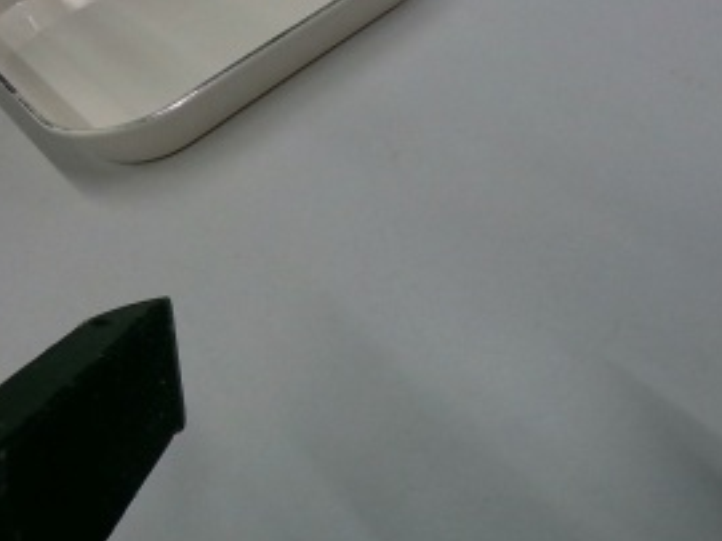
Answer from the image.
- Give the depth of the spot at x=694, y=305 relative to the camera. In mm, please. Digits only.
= 121
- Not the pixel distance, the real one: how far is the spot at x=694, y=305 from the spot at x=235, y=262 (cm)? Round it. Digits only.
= 11
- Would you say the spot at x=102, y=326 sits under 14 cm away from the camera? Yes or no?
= Yes
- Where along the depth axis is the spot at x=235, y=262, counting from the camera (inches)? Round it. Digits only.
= 6
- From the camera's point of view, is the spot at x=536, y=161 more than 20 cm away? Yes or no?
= No
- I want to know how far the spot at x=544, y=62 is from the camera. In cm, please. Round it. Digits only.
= 18
